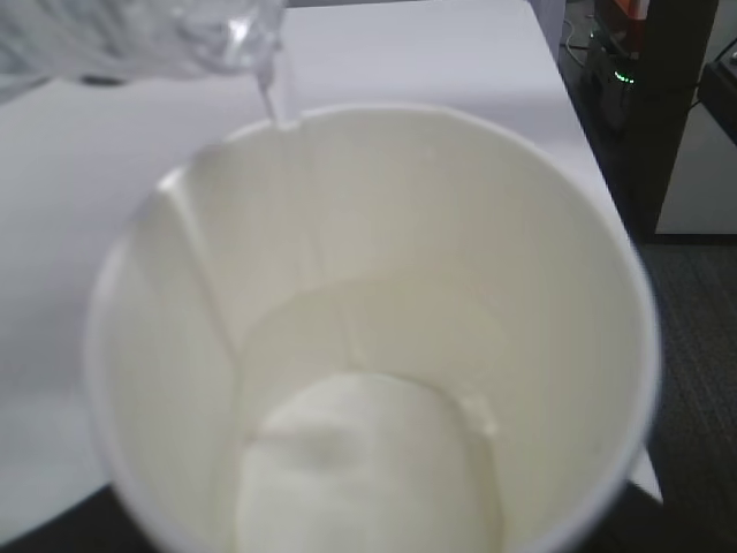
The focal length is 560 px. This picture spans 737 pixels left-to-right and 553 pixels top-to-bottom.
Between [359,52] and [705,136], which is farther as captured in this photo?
[705,136]

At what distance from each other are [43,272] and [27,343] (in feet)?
0.17

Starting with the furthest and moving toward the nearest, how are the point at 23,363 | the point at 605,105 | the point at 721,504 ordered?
the point at 605,105 > the point at 721,504 > the point at 23,363

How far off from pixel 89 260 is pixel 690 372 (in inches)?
42.63

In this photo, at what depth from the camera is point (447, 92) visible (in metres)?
0.42

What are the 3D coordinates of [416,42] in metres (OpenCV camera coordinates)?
(0.042, -0.191, 0.505)

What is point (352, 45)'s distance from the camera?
1.671 ft

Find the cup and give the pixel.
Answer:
[369,334]

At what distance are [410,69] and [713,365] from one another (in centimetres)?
92.8

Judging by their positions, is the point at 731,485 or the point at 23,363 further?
the point at 731,485

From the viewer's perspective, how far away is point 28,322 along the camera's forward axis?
10.60 inches

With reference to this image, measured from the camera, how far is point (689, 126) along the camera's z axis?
117.0cm

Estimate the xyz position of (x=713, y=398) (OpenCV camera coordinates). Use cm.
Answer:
(61.3, 24.9, 101.6)

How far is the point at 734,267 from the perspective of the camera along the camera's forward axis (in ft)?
4.10

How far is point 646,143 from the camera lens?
1.37 m

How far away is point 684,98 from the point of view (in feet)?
3.88

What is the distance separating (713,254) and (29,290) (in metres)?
1.38

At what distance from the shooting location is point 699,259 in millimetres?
1278
